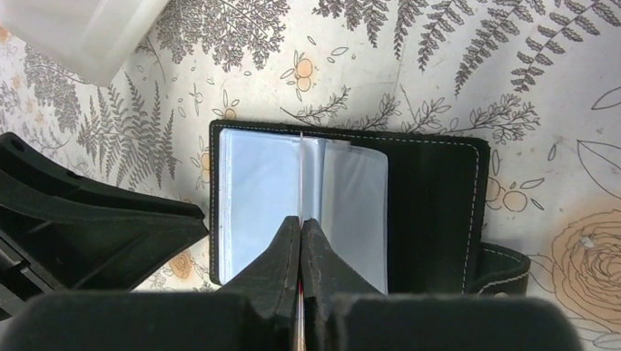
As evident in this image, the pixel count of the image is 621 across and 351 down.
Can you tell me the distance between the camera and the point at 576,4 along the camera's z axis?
13.2cm

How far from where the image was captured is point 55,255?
0.21m

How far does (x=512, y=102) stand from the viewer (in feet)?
0.48

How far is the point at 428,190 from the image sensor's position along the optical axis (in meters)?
0.16

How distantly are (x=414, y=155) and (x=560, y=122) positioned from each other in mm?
53

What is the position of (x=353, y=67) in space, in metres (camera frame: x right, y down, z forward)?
(0.020, -0.051, 0.184)

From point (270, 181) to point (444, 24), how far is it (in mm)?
111

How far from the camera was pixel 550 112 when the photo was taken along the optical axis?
140 millimetres

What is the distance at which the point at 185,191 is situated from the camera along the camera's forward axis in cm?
27.2

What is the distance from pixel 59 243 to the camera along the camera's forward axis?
209 millimetres

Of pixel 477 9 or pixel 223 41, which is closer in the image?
pixel 477 9

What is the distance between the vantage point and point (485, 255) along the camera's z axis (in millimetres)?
155

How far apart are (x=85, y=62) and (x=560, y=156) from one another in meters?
0.27

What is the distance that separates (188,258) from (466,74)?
21.6 cm

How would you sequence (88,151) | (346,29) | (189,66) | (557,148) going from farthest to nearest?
(88,151)
(189,66)
(346,29)
(557,148)

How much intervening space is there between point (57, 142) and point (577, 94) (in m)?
0.43

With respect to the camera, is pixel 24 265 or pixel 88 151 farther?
pixel 88 151

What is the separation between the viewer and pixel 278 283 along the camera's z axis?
0.08 meters

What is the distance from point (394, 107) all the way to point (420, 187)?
0.123ft

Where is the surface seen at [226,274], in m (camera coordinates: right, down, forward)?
(-0.051, 0.060, 0.236)

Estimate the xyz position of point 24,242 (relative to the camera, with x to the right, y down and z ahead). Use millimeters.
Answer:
(-144, 34, 193)

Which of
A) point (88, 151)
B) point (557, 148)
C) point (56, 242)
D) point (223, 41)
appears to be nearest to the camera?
point (557, 148)

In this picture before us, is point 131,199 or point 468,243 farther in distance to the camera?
point 131,199
